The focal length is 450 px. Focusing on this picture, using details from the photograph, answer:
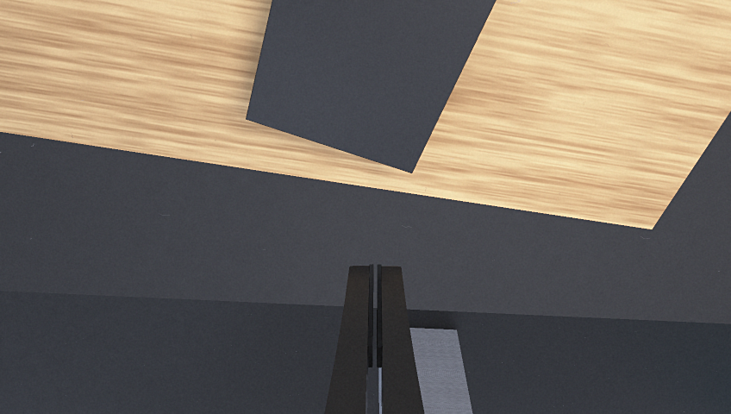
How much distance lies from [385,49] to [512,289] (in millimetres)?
299

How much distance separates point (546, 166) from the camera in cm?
39.5

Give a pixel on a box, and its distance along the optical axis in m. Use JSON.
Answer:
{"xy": [364, 72], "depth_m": 0.314}

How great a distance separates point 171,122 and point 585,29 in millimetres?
332

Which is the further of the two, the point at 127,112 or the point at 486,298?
the point at 486,298

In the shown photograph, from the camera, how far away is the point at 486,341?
181.7cm

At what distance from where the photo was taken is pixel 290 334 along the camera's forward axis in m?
1.809

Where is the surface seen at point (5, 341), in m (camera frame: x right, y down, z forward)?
(-1.479, 0.551, 1.860)

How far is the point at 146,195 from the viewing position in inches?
16.56

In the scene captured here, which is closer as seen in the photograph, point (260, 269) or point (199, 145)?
point (199, 145)

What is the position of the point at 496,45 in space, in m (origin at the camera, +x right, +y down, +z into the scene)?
(0.098, -0.121, 0.338)

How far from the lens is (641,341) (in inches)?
70.85

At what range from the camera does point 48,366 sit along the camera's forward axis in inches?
76.96

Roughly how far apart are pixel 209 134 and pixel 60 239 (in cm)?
20.8

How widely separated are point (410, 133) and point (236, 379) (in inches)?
75.85

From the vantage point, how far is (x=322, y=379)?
1.977 m

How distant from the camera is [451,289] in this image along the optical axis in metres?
0.483

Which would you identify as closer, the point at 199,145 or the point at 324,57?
the point at 324,57
